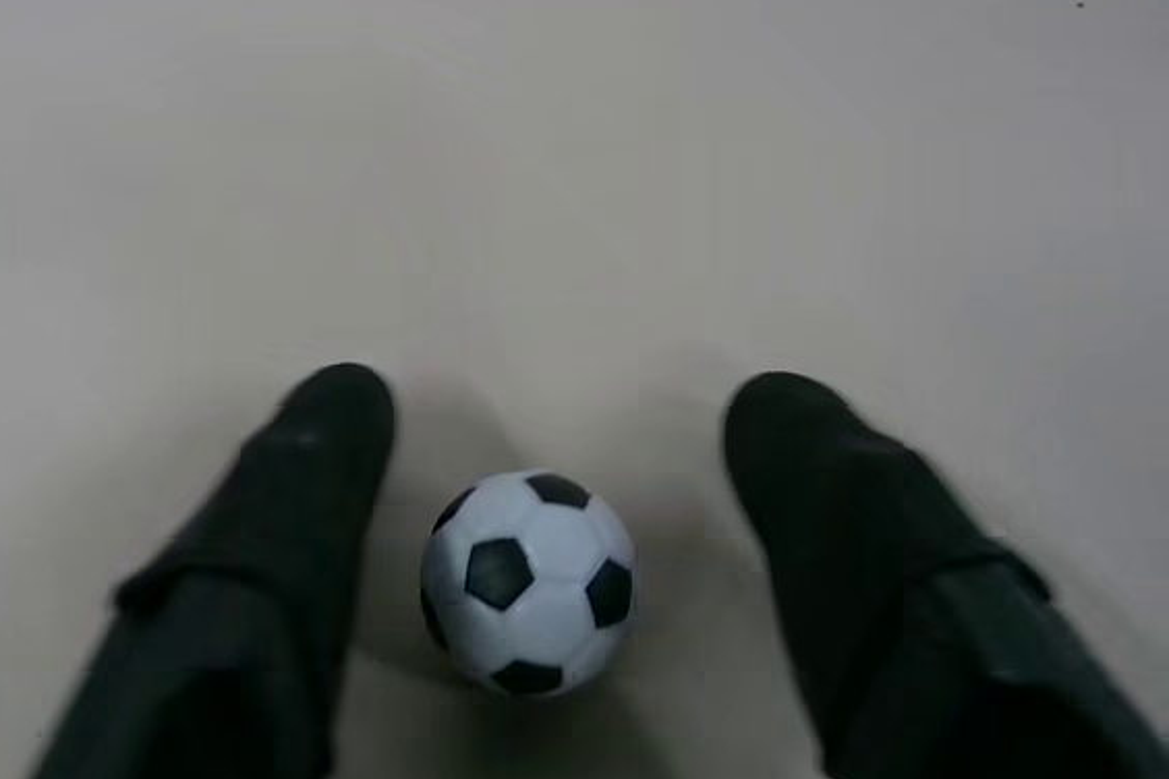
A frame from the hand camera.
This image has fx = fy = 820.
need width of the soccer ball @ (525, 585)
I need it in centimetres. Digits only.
2.3
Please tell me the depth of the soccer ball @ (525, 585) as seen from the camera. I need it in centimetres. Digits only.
8.2
